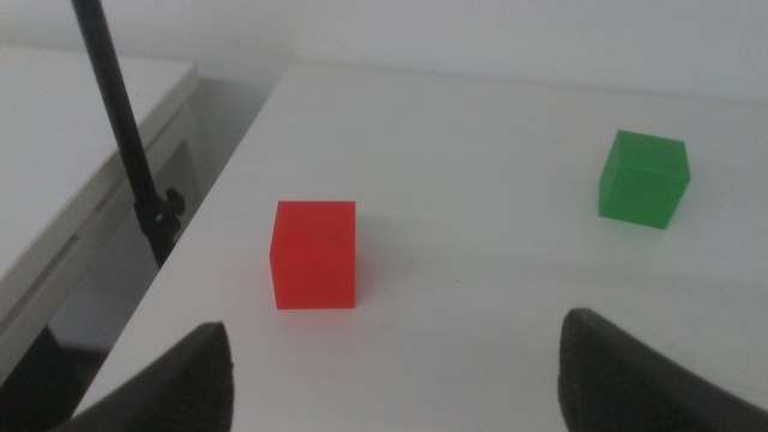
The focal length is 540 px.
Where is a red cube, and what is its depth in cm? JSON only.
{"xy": [315, 255], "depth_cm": 31.8}
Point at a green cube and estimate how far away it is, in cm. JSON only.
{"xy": [645, 178], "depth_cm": 40.1}
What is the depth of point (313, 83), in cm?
60.3
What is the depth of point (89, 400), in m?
0.30
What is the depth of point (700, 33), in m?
0.53
